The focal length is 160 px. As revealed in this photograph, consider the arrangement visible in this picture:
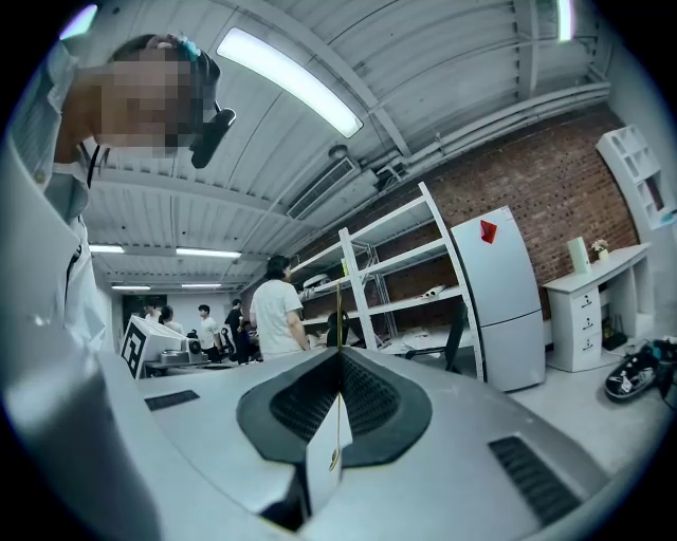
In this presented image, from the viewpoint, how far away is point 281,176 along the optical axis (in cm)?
190.7

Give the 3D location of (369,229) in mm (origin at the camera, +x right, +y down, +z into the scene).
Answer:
(312, -421, 1661)

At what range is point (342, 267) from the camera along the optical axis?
2661mm

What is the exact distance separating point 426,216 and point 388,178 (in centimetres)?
88.2

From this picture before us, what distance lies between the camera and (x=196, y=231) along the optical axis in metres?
2.333

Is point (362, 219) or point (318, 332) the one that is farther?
point (362, 219)

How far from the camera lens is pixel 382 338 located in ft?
6.716

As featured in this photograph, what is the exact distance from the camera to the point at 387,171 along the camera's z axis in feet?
6.582

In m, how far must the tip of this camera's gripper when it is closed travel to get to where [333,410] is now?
0.568

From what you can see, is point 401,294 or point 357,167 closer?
point 357,167

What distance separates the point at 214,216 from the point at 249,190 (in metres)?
0.841

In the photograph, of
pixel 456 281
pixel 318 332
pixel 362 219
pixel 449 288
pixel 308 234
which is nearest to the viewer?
pixel 449 288

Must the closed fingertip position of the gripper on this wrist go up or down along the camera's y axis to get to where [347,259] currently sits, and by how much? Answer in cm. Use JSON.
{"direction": "up", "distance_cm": 16.3}

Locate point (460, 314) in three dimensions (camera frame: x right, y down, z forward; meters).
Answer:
(0.636, 0.240, 0.712)

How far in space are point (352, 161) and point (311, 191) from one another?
26.86 inches

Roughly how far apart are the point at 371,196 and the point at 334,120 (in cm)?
134.5

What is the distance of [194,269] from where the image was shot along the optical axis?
374.9 cm

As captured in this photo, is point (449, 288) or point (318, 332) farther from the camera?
point (318, 332)

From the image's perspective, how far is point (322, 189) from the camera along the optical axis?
2005 millimetres

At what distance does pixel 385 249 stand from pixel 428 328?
118.1cm

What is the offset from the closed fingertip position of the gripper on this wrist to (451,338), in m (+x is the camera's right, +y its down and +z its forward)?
(0.693, 0.380, 0.722)

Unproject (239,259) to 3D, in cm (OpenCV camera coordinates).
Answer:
(-226.9, -21.8, 323.7)

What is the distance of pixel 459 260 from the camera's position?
119.4cm

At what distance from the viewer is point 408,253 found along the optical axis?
1371 millimetres

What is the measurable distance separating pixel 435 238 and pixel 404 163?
0.988 m

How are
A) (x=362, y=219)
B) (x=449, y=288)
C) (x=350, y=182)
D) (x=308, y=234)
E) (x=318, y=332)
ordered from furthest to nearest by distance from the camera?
1. (x=308, y=234)
2. (x=362, y=219)
3. (x=318, y=332)
4. (x=350, y=182)
5. (x=449, y=288)

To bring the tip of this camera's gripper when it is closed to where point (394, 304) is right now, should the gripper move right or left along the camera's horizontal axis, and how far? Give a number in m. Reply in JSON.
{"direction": "right", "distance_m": 0.528}
